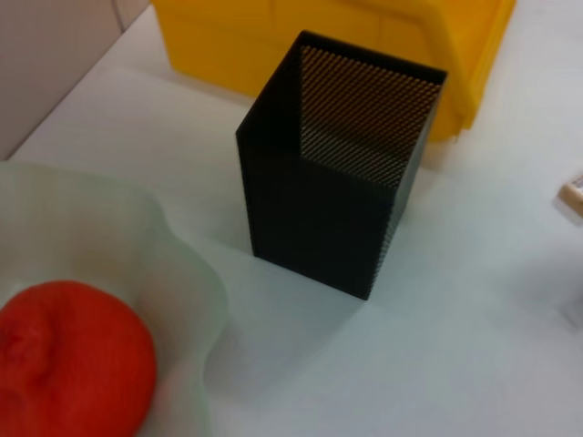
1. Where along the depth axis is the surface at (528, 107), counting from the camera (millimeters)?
Its depth is about 382 mm.
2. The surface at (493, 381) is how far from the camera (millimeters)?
Close to 284 mm.
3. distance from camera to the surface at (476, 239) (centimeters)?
Its depth is about 32.8 cm.
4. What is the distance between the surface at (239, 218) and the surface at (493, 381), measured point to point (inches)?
Close to 6.5 in.
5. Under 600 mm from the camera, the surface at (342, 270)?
yes
